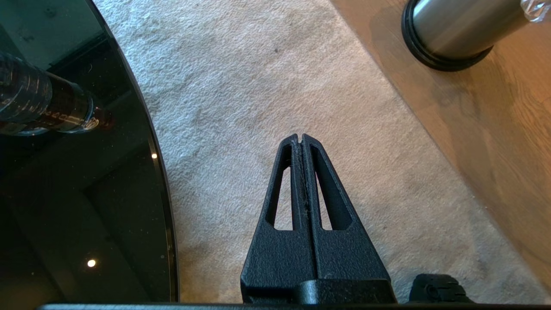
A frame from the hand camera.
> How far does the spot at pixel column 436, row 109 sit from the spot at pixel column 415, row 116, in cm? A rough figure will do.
Measured in 3D, the distance from the spot at pixel column 415, row 116 to the spot at pixel column 436, row 109 is 6cm.
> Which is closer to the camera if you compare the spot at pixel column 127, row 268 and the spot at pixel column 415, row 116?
The spot at pixel column 127, row 268 and the spot at pixel column 415, row 116 differ in depth, and the closer of them is the spot at pixel column 127, row 268.
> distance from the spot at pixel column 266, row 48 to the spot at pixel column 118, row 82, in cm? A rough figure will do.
As the crow flies, the spot at pixel column 266, row 48 to the spot at pixel column 118, row 82 is 53cm.
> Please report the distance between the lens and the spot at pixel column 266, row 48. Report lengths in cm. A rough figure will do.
The z-distance from the camera to the spot at pixel column 266, row 48 is 70cm.
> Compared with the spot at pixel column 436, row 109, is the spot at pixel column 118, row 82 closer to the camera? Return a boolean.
true
